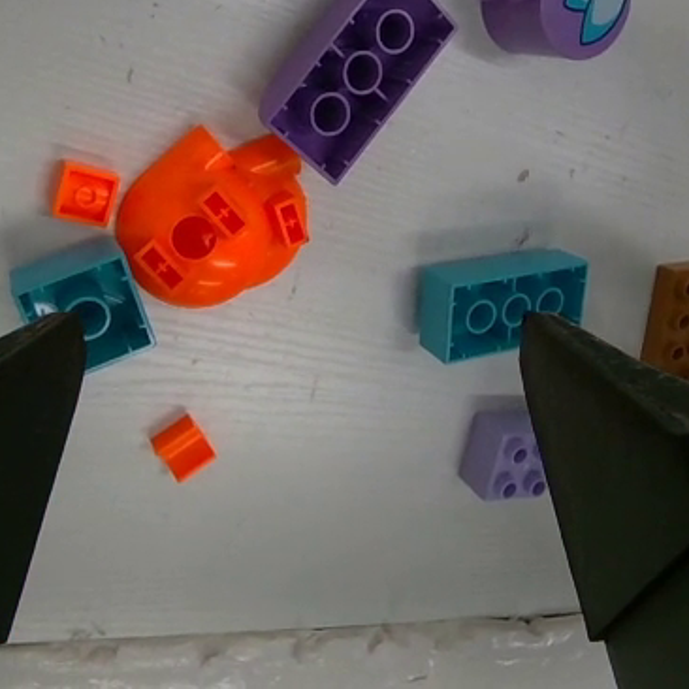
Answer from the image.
Prompt: Which horizontal direction in the image must a gripper holding the long teal brick near (505, 300) go to deliver it to the purple brick near (356, 68), left or right?
Response: left

Prompt: If the long teal brick near (505, 300) were nudged slightly to the right from the camera's view, would the long teal brick near (505, 300) and the purple brick near (356, 68) end up closer together or further apart?
Response: further apart

Prompt: When a scanner sweeps this picture from top to bottom, does it reach the purple brick near (356, 68) later than the long teal brick near (505, 300)?
Response: no

